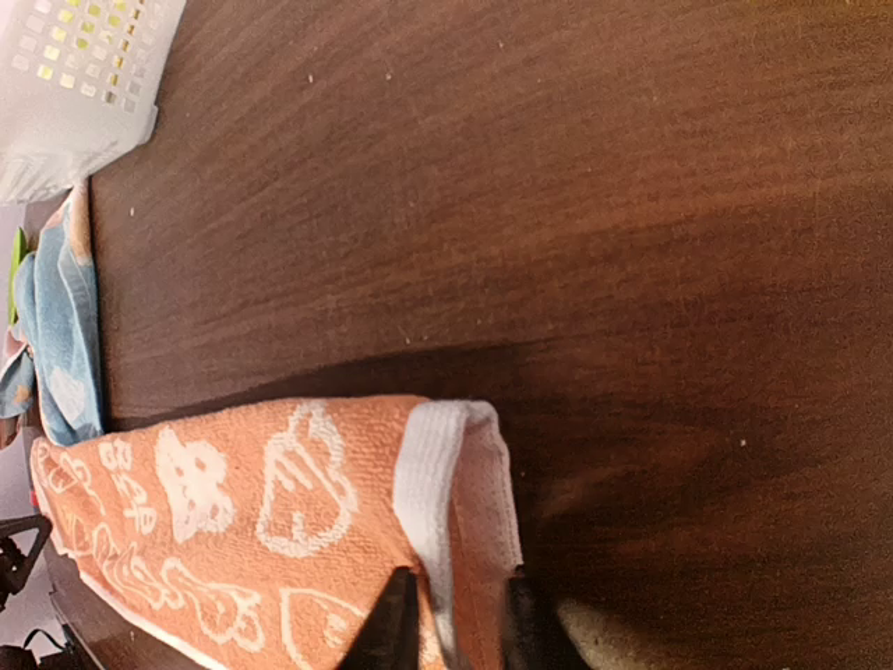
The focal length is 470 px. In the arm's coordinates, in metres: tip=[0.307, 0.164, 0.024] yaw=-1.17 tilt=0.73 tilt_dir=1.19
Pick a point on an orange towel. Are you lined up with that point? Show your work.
Orange towel: pixel (243, 533)
Spot straight below the gripper: (461, 585)
Offset right in the image ≈ -0.087 m
Offset up in the image ≈ -0.008 m (as if seen from straight overhead; perspective puts the point's pixel above the landing spot)
Image right, in the arm's axes = (cos(yaw), sin(yaw)) = (cos(-1.17), sin(-1.17)) = (0.390, -0.921)
Image up, in the arm's axes = (-sin(yaw), cos(yaw)) = (0.921, 0.390)
Move = offset right * image right + offset up * image up = -0.087 * (0.390, -0.921) + (-0.008) * (0.921, 0.390) = (-0.041, 0.077) m
New position = tip + move = (0.307, 0.164) + (-0.041, 0.077) = (0.266, 0.241) m
Distance to move = sqrt((-0.041)^2 + 0.077^2) = 0.087 m
Lined up (within 0.02 m)? 0.087 >= 0.02, so no
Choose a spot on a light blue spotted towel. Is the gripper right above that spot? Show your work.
Light blue spotted towel: pixel (50, 348)
Spot straight below the gripper: (461, 585)
Offset right in the image ≈ -0.340 m
Offset up in the image ≈ 0.062 m
Image right, in the arm's axes = (cos(yaw), sin(yaw)) = (cos(-1.17), sin(-1.17)) = (0.390, -0.921)
Image up, in the arm's axes = (-sin(yaw), cos(yaw)) = (0.921, 0.390)
Move = offset right * image right + offset up * image up = -0.340 * (0.390, -0.921) + 0.062 * (0.921, 0.390) = (-0.075, 0.337) m
New position = tip + move = (0.307, 0.164) + (-0.075, 0.337) = (0.232, 0.501) m
Distance to move = sqrt((-0.075)^2 + 0.337^2) = 0.345 m
Lined up (within 0.02 m)? 0.345 >= 0.02, so no
